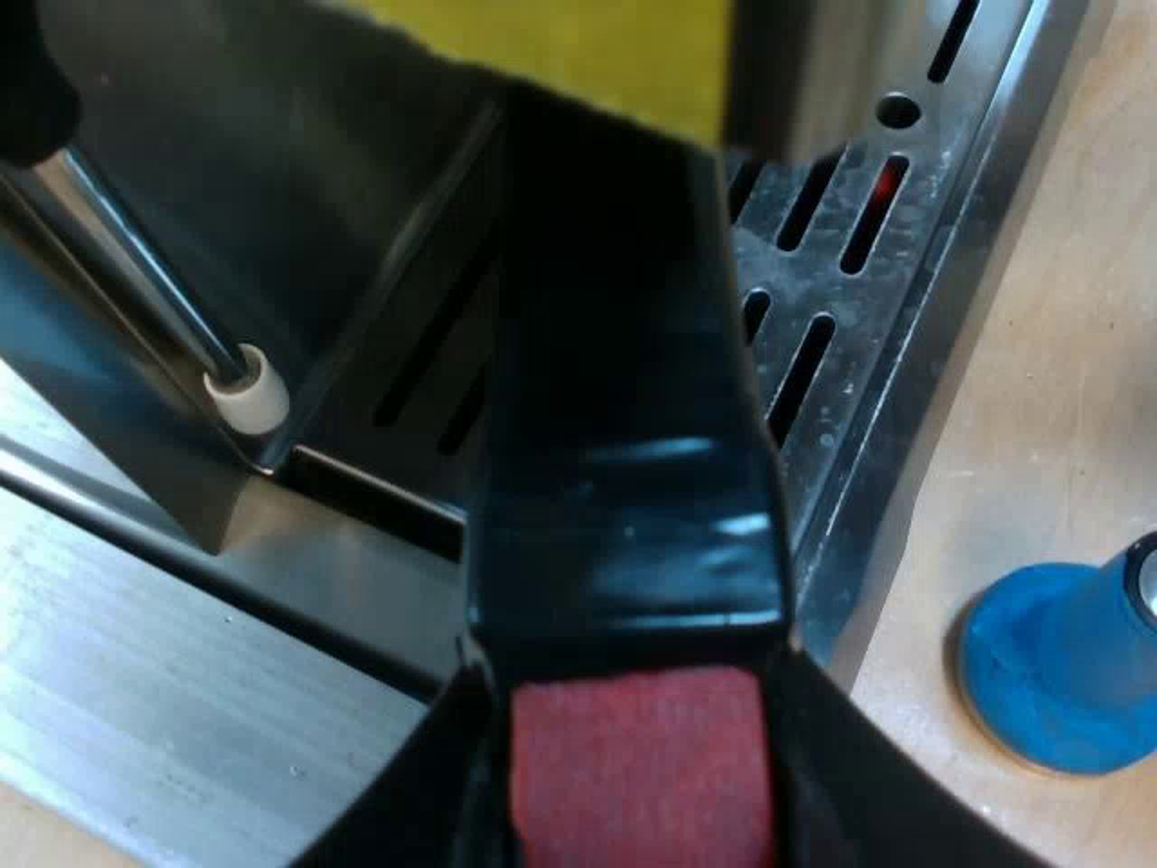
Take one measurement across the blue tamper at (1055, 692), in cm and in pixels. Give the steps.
Actual size ≈ 4.9 cm
Edges: (1055, 563), (1055, 769)
Size in the image = 769 - 563 = 206 px
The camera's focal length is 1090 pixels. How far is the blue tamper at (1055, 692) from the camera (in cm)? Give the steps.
Depth = focal length × actual size / size in the image = 1090 × 4.9 / 206 = 25.9 cm
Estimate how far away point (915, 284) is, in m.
0.255
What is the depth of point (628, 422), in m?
0.095
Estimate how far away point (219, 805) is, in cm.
21.7
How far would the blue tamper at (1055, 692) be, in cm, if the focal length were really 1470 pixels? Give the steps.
Depth = focal length × actual size / size in the image = 1470 × 4.9 / 206 = 35.0 cm
